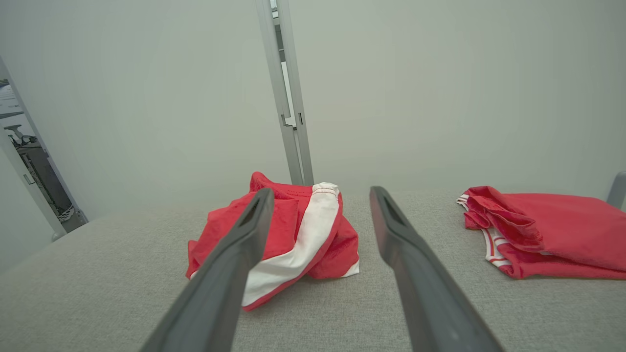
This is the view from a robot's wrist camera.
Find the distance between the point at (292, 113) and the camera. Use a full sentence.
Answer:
The depth of the point at (292, 113) is 74.1 cm.
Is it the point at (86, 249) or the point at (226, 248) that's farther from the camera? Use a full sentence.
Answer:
Out of the point at (86, 249) and the point at (226, 248), the one further from the camera is the point at (86, 249).
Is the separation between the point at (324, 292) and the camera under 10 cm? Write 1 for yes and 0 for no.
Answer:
0
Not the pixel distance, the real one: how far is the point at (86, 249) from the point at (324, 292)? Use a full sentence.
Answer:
Measured point to point, the point at (86, 249) and the point at (324, 292) are 46.6 cm apart.
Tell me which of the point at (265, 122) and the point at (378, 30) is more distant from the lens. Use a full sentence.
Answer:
In terms of distance to the camera, between the point at (265, 122) and the point at (378, 30) the larger belongs to the point at (265, 122).
